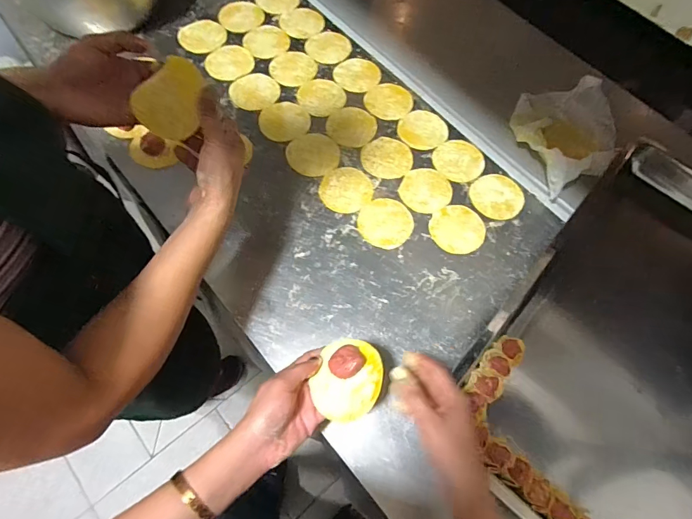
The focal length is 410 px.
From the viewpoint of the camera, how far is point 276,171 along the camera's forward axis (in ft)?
2.082

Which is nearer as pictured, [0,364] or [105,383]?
[0,364]

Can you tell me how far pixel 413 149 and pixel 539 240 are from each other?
24.6cm

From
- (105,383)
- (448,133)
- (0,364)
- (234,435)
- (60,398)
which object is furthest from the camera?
(448,133)

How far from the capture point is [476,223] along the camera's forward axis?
2.044 feet

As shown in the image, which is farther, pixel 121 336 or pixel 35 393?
pixel 121 336

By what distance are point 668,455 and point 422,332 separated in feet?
1.405

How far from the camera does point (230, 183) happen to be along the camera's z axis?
0.425 metres

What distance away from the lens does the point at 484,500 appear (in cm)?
34.7

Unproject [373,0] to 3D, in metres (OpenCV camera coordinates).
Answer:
(0.058, -0.545, 0.854)

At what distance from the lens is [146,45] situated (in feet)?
1.722

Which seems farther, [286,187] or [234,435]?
[286,187]

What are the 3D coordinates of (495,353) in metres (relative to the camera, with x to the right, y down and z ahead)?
(0.191, 0.120, 0.517)

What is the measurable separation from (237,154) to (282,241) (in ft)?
0.599

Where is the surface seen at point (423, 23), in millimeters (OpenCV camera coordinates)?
(161, -491, 844)

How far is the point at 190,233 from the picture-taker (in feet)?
1.330

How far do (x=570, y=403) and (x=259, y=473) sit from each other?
0.940 meters

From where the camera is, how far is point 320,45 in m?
0.760

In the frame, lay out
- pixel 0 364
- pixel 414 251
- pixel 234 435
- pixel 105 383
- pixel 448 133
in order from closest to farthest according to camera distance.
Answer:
pixel 0 364 < pixel 105 383 < pixel 234 435 < pixel 414 251 < pixel 448 133

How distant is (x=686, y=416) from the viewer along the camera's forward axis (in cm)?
58.3

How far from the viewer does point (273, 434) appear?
0.379 meters

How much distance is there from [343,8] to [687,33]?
0.615 meters

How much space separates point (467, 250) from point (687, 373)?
0.367 meters
